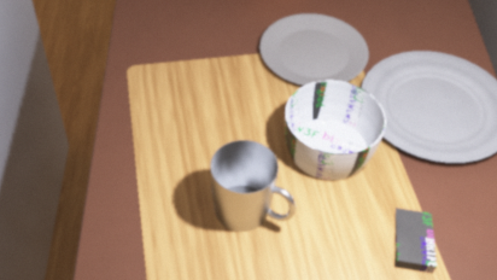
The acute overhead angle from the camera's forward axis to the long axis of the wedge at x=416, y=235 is 5°.
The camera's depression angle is 49°.
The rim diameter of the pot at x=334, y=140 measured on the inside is 14 cm.
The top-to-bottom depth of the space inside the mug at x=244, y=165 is 10 cm.
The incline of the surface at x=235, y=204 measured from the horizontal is 87°.
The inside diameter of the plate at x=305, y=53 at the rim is 19 cm.
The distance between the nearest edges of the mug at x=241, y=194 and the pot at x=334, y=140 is 6 cm.
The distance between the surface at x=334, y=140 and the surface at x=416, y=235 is 20 cm.
